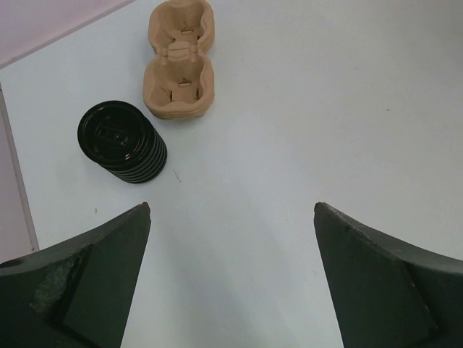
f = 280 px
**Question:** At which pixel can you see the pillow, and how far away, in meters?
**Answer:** The camera can't see the pillow from here.

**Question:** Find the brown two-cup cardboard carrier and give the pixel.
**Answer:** (179,65)

